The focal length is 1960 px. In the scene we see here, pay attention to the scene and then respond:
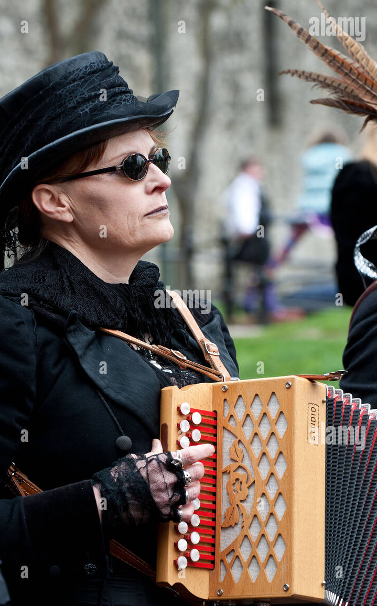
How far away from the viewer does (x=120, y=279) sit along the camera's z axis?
5.60 m

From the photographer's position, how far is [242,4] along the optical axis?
4292cm

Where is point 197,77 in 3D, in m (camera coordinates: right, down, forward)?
(0.18, -4.36, 38.02)

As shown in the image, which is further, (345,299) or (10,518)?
(345,299)

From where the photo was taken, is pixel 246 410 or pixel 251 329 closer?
pixel 246 410

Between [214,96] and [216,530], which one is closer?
[216,530]

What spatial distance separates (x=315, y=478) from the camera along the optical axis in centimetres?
491

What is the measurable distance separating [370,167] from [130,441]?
222 inches

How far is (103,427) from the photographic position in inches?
197

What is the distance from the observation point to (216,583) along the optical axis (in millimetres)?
4958

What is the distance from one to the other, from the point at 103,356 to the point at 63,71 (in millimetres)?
803

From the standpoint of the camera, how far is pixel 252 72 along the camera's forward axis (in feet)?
141

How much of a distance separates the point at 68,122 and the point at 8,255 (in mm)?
636

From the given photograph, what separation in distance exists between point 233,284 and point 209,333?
1855cm

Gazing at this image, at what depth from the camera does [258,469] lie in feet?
16.2

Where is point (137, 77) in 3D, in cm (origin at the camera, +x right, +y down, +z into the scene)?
(-99, -434, 3770)

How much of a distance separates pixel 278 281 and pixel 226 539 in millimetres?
20631

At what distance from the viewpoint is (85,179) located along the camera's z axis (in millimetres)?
5374

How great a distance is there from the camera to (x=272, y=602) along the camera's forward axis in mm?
4934

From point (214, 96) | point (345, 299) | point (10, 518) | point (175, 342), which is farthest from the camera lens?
point (214, 96)

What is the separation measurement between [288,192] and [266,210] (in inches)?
697

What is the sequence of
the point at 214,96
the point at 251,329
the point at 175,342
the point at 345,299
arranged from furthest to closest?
the point at 214,96, the point at 251,329, the point at 345,299, the point at 175,342

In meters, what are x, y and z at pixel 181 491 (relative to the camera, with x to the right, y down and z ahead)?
(-0.02, 0.46, 4.80)
